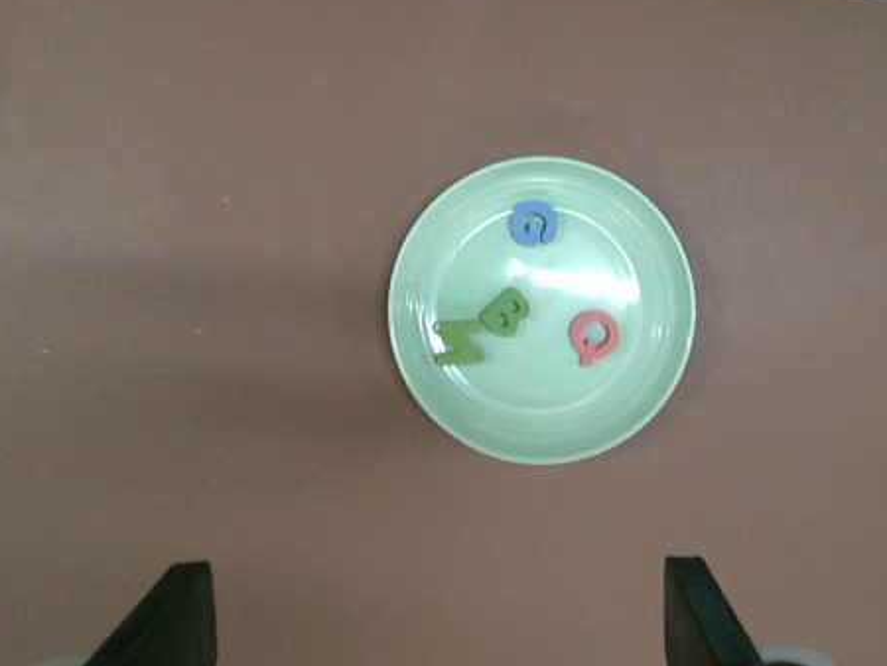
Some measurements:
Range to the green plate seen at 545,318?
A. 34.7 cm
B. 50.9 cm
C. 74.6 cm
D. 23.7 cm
B. 50.9 cm
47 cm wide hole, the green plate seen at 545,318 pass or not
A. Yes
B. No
A. Yes
